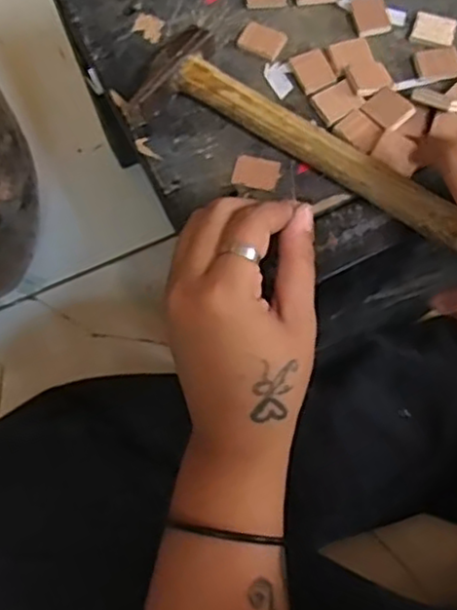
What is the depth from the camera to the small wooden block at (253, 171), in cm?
37.0
